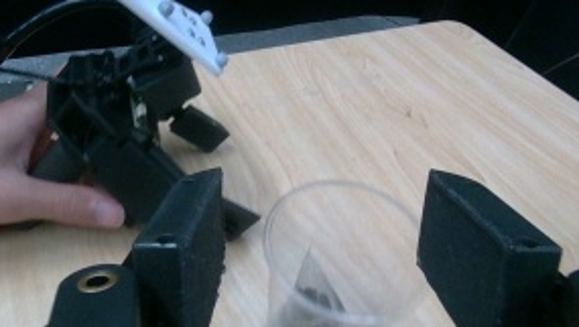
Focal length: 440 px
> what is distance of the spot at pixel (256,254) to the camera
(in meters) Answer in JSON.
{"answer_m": 0.279}
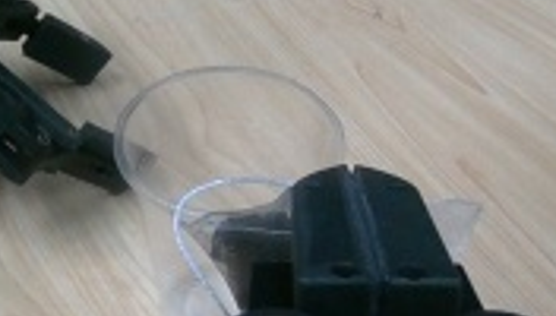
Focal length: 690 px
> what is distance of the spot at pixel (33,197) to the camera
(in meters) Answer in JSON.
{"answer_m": 0.311}
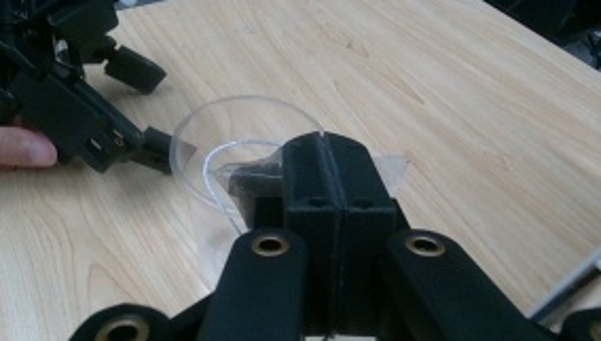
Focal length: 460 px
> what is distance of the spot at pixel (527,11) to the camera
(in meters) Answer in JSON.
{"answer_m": 1.401}
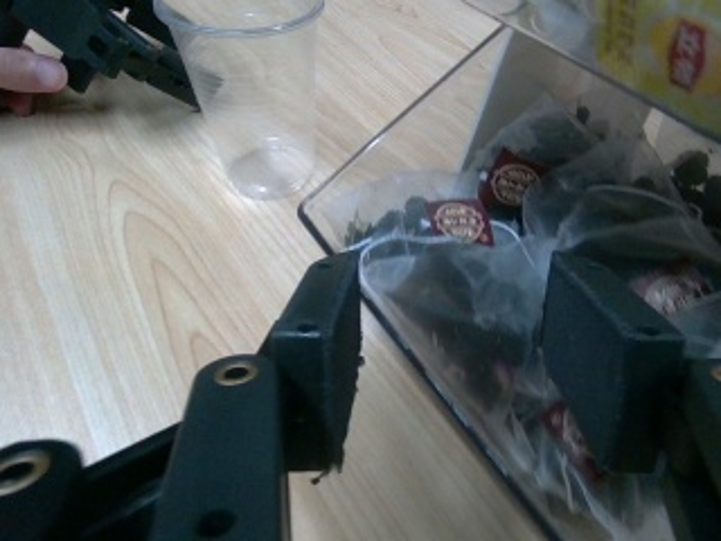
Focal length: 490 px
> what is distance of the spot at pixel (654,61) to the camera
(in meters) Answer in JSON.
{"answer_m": 0.083}
